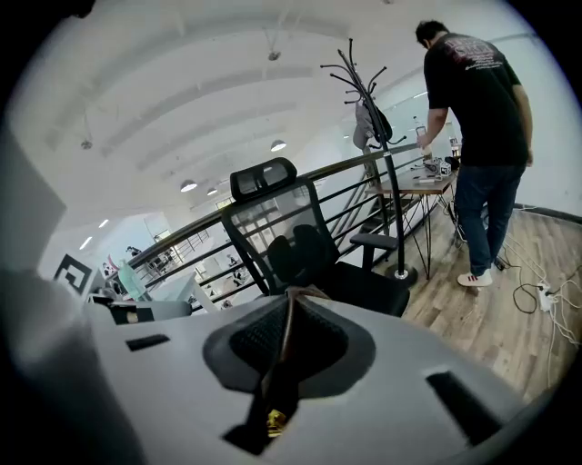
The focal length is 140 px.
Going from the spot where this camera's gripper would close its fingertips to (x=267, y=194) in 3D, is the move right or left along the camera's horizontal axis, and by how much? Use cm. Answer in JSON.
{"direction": "left", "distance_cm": 11.5}

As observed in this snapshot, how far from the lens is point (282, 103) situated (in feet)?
10.52

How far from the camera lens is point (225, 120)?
2990 millimetres

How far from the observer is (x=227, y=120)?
3.03 metres

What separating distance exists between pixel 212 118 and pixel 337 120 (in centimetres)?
335.0

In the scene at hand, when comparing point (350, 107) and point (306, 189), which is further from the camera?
point (350, 107)

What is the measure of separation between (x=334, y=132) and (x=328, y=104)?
0.81 metres

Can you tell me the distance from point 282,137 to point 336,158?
197.1 centimetres

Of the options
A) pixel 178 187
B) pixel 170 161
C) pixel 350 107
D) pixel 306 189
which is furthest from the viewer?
pixel 178 187

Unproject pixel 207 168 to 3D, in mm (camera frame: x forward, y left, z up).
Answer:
(3897, 2759, 1982)

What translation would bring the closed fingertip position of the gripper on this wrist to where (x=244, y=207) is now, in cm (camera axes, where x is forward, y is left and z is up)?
(53.2, 22.2, 15.5)

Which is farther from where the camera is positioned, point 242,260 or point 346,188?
point 346,188

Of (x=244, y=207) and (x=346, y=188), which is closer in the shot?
(x=244, y=207)

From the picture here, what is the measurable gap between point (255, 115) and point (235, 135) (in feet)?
2.81

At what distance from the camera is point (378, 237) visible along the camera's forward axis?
21.96 inches

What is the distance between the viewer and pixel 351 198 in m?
2.75

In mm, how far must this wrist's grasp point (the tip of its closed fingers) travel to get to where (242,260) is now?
896

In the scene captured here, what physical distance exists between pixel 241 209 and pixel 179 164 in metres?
4.68

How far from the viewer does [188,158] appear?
11.105 feet

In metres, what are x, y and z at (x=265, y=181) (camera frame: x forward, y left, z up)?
(0.686, 0.138, 0.247)

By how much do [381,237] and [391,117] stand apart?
410.1 cm

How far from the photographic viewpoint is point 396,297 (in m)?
0.45

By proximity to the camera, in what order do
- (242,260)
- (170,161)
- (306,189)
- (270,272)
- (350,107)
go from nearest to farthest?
(270,272)
(306,189)
(242,260)
(350,107)
(170,161)

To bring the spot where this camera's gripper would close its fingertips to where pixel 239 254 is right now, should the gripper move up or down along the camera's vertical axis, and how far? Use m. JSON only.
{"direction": "down", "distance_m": 0.128}

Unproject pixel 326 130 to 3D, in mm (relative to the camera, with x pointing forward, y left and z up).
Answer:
(3568, -1039, 2977)

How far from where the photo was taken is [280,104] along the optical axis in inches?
127.68

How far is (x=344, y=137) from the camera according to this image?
11.116 ft
